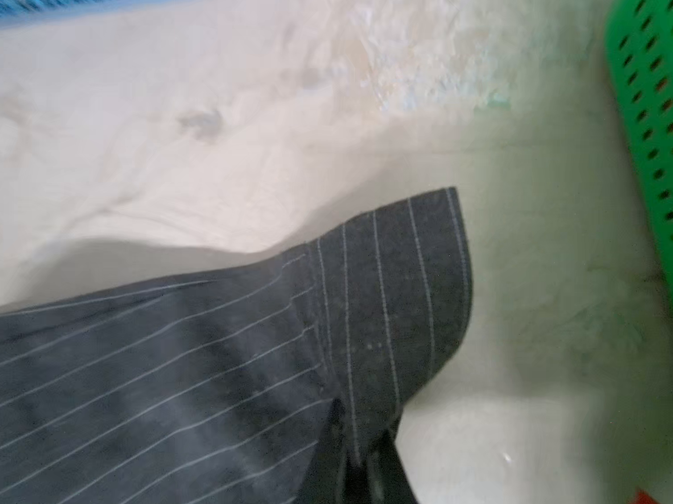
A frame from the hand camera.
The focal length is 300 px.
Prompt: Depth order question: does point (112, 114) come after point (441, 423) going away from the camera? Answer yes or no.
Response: Yes.

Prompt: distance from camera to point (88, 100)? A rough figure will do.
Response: 6 inches.

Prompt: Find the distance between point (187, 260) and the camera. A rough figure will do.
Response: 6 inches.

